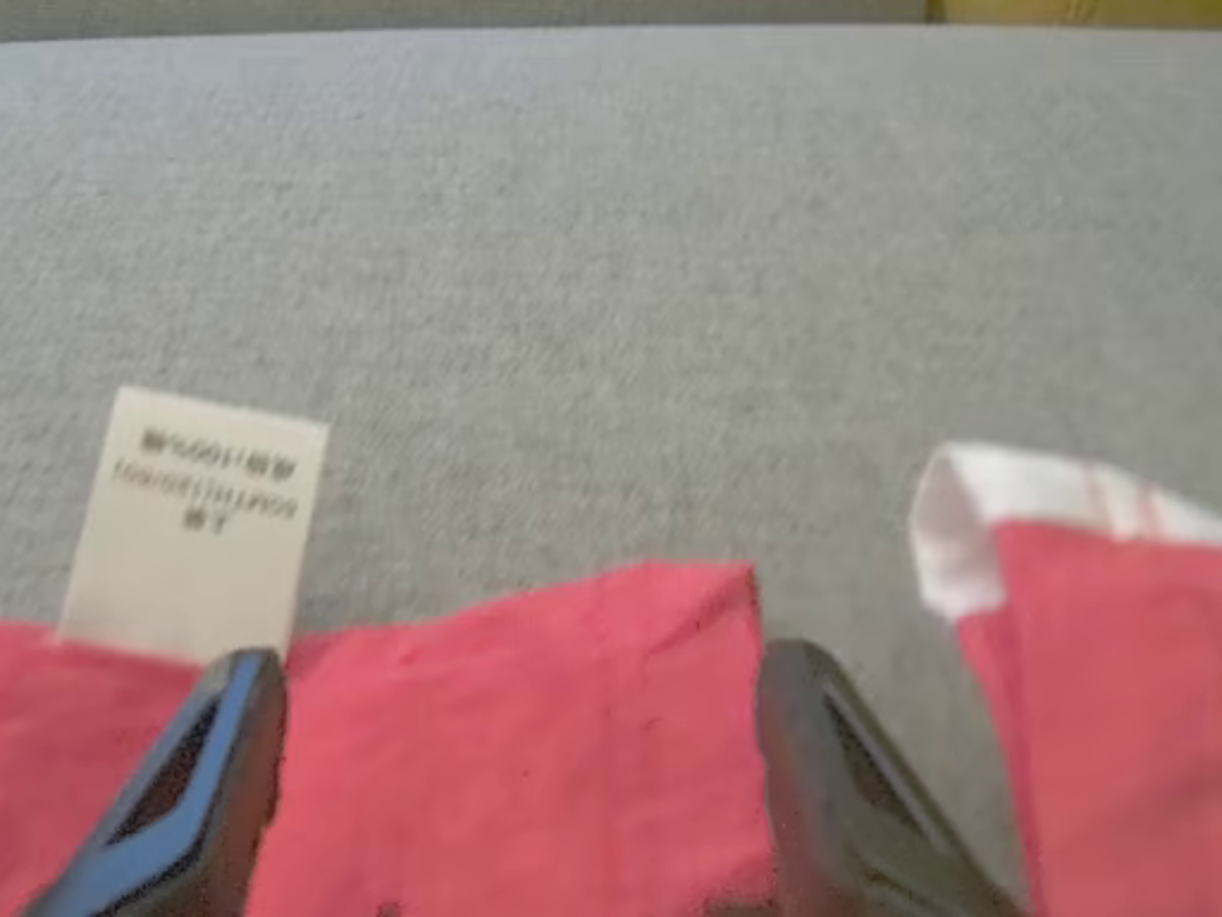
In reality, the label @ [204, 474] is 2.5 centimeters wide.
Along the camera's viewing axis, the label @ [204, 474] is 14.2 centimeters out.
